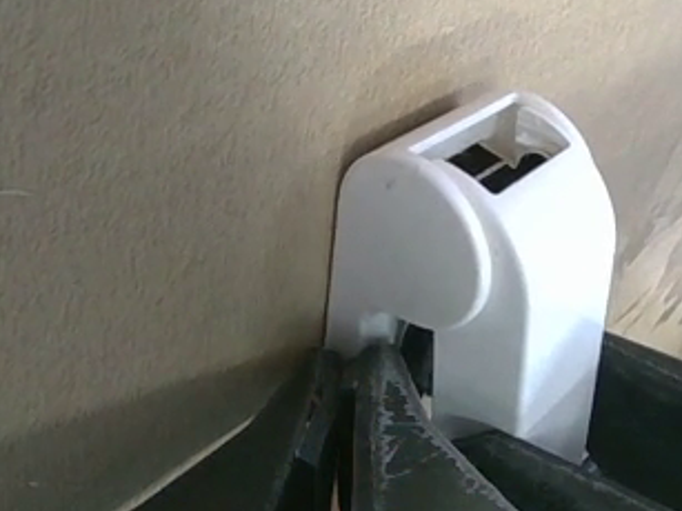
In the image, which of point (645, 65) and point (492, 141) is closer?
point (492, 141)

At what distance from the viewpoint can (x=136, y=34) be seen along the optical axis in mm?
94

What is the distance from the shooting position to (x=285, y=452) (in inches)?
3.91

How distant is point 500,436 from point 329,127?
0.048m

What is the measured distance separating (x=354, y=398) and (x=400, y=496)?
33 mm

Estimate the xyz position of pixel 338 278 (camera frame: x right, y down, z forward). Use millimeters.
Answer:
(0, 3, 140)

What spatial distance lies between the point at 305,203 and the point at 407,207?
0.050ft

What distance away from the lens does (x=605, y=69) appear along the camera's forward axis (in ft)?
0.572

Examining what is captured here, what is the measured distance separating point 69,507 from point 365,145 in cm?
6.2

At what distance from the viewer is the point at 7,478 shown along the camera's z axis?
0.380ft

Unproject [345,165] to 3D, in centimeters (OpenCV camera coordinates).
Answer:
(0.1, -1.2, 13.1)

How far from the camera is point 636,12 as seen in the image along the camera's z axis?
0.173 meters

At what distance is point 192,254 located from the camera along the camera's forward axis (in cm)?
11.9

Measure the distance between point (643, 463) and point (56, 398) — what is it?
8.8cm

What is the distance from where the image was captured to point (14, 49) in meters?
0.086

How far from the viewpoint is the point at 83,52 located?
91 millimetres

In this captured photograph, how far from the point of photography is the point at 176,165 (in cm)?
10.8

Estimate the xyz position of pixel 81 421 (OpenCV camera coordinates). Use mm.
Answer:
(-31, 20, 120)

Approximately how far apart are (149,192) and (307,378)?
34 millimetres

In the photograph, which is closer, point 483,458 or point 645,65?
point 483,458
